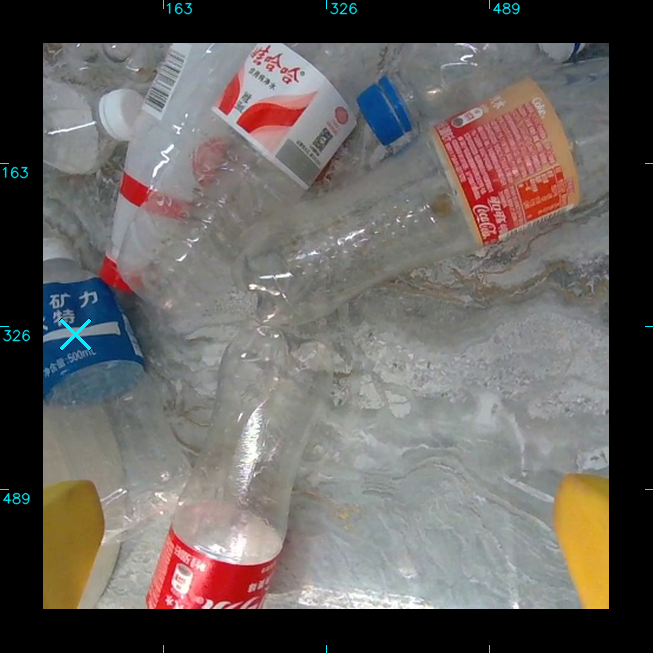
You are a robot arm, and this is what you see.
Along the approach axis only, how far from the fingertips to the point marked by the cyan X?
18.2 centimeters

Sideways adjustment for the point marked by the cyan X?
left: 15.2 centimeters

